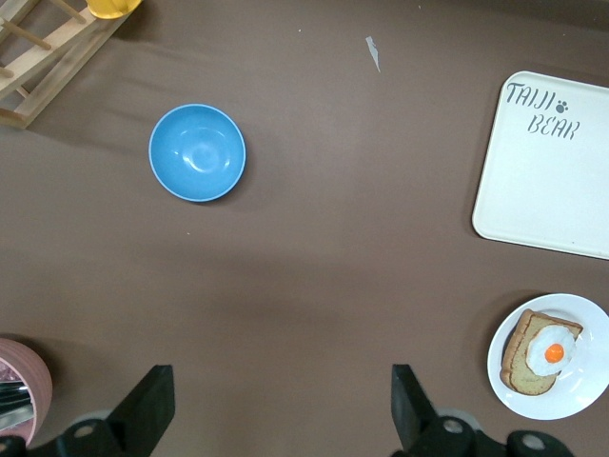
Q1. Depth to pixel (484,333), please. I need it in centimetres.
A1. Looks like 62.2 centimetres.

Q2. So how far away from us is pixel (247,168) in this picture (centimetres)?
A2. Its depth is about 56.8 centimetres.

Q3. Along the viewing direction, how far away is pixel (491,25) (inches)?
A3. Around 21.9 inches.

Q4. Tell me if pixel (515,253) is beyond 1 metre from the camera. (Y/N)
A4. N

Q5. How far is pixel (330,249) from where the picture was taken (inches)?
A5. It's roughly 23.3 inches from the lens.

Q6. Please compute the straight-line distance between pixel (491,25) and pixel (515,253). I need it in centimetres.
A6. That's roughly 36.0 centimetres.

